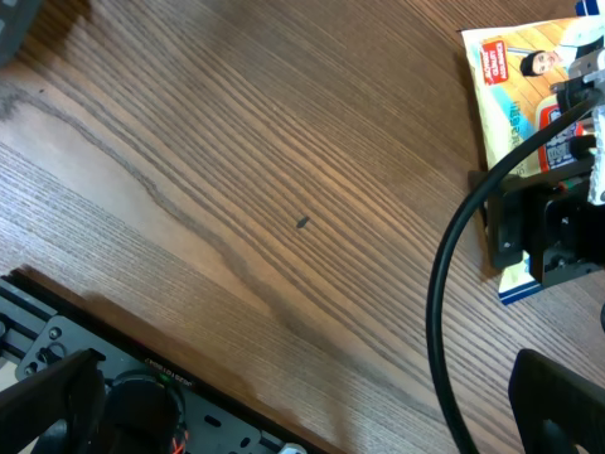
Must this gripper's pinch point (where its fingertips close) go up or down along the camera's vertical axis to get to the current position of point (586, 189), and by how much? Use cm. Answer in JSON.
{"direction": "up", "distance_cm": 5.5}

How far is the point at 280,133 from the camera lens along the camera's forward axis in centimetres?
32.8

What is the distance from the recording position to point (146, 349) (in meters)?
0.343

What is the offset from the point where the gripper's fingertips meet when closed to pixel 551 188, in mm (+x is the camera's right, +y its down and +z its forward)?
(148, -57, 145)

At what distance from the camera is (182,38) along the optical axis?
0.309 meters

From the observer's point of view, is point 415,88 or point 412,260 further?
point 412,260

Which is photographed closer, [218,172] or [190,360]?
[218,172]

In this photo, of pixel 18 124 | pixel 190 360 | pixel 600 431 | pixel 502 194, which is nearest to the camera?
pixel 600 431

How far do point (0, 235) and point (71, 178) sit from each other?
75 mm

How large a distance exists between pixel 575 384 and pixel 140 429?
0.841 feet

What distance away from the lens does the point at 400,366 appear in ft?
1.243

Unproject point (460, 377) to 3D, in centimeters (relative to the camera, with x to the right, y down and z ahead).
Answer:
(15.1, 14.4, 38.6)

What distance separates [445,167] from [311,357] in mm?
204

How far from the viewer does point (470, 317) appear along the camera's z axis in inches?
14.71

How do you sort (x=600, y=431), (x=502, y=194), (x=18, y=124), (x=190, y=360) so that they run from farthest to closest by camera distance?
(x=190, y=360), (x=18, y=124), (x=502, y=194), (x=600, y=431)

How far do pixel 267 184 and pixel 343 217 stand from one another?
0.069 meters

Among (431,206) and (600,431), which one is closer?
(600,431)

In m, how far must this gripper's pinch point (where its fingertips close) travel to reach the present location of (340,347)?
0.287

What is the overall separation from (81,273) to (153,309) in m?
0.065

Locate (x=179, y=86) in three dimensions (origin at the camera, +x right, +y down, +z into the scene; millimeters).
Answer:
(-94, -108, 316)

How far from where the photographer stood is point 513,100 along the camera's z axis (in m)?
0.292

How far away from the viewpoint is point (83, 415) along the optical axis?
89 mm

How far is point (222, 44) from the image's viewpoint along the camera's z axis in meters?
0.312

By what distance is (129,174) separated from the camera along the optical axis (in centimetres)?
32.7

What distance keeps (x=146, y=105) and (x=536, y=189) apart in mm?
281

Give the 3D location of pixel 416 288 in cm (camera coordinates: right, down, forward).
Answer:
(10.2, 5.4, 36.4)

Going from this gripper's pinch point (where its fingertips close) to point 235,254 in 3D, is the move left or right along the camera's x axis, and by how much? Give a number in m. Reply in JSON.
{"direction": "left", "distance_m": 0.057}
